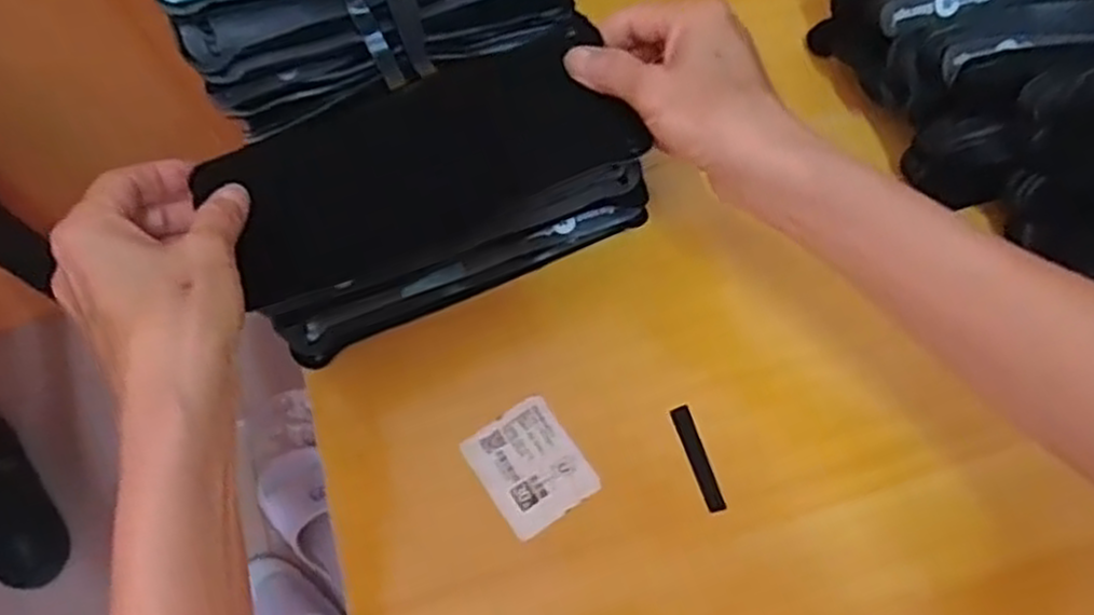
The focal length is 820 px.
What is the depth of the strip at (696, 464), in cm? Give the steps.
Opposite edges: (677, 407), (718, 512)
Physical size: about 5.6 cm
Apparent size = sqrt((718 - 677)^2 + (512 - 407)^2) = 113 px
Distance from the camera = focal length * physical size / apparent size = 820 * 5.6 / 113 = 40.6 cm
